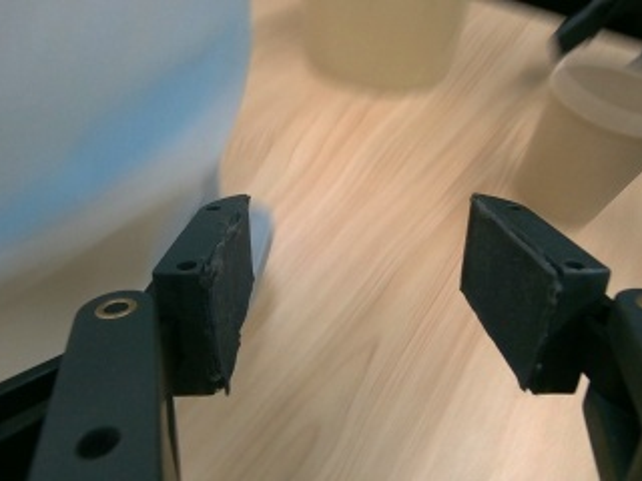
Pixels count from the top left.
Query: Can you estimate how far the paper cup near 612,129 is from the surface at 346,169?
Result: approximately 15.2 centimeters
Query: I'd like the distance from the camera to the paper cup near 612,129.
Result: approximately 21.4 centimeters
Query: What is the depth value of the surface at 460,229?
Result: approximately 26.6 centimeters
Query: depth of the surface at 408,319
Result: approximately 22.2 centimeters
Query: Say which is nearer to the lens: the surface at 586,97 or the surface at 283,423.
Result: the surface at 283,423
